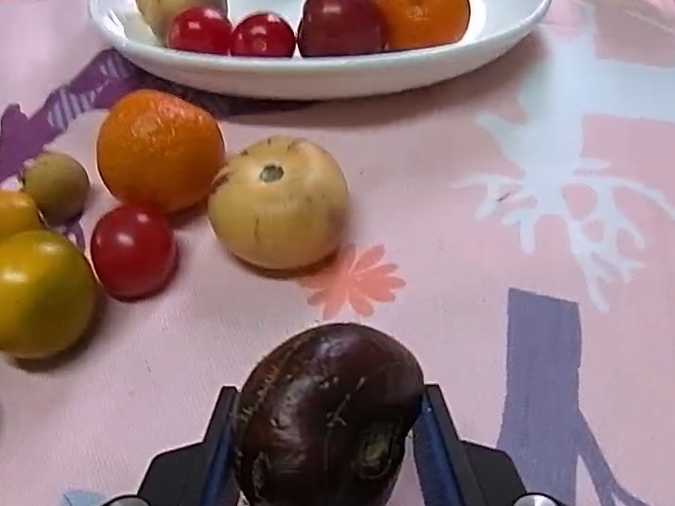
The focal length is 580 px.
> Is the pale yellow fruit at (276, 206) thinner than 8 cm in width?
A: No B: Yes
B
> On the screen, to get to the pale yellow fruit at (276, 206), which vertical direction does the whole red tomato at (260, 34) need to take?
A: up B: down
B
